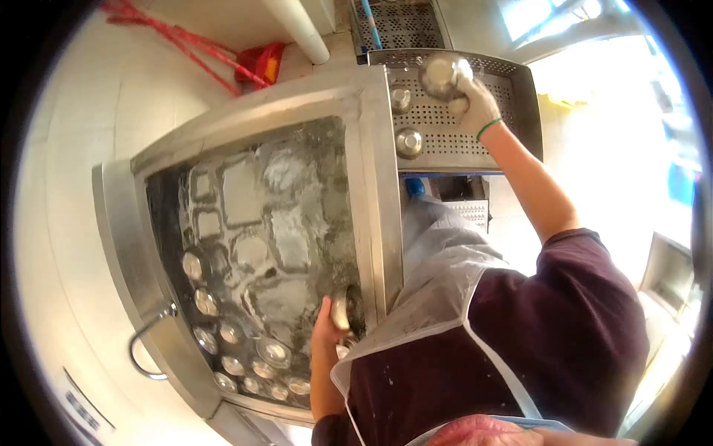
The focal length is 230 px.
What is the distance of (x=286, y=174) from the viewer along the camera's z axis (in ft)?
1.33

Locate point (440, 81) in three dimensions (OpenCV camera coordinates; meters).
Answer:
(0.146, -0.281, 0.336)

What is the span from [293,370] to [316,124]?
0.64 m

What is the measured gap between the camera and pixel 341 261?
1.455 ft

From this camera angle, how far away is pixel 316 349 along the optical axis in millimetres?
430

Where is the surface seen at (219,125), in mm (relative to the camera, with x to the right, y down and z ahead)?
(-292, -221, 363)

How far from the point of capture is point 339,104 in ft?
1.11

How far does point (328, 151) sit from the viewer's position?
0.38m

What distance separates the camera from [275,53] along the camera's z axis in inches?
37.22

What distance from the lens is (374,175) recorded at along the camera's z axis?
366 millimetres

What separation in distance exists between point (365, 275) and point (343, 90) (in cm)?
33.6

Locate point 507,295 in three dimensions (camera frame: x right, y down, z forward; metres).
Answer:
(0.137, 0.059, 0.178)

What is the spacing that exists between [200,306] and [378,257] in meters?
0.54

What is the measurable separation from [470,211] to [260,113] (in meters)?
1.17

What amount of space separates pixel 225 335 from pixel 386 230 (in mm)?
583

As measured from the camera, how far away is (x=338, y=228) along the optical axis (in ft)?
1.44

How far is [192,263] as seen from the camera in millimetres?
486

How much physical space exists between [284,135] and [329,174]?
0.375 ft
